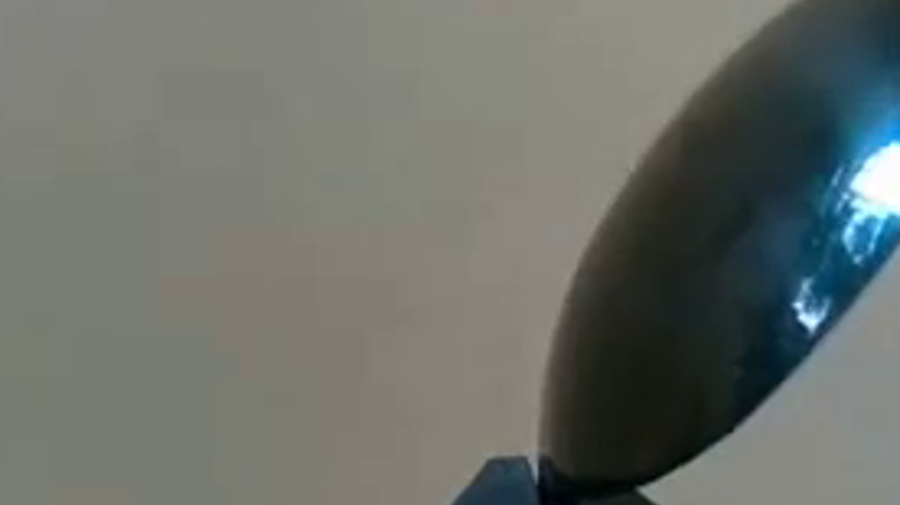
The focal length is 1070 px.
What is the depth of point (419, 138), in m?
0.137
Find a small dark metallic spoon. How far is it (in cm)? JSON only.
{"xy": [794, 167], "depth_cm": 8.3}
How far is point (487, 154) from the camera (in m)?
0.140
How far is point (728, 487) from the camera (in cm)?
16.7
